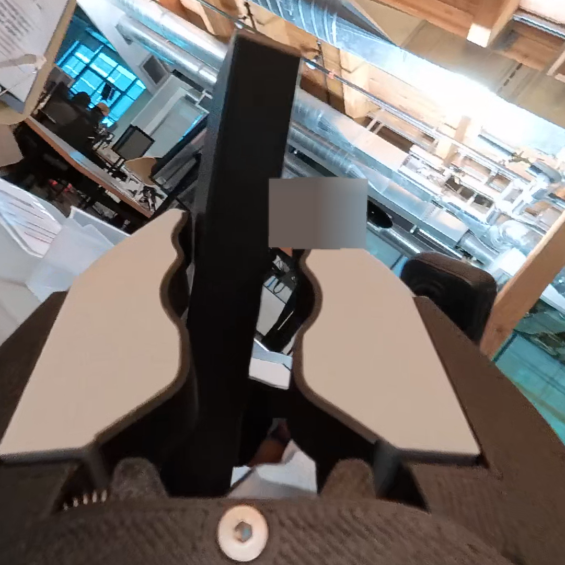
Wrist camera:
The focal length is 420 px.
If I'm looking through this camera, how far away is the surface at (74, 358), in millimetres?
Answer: The surface at (74, 358) sits about 76 millimetres away.
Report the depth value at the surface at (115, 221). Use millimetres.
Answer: About 3273 millimetres.
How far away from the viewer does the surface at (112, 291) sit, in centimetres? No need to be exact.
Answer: I'd say 9 centimetres.
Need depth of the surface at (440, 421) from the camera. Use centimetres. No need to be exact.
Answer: The depth is 7 centimetres.
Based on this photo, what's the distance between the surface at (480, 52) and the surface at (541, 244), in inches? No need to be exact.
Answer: They're about 52 inches apart.
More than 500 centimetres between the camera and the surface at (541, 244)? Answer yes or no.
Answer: No
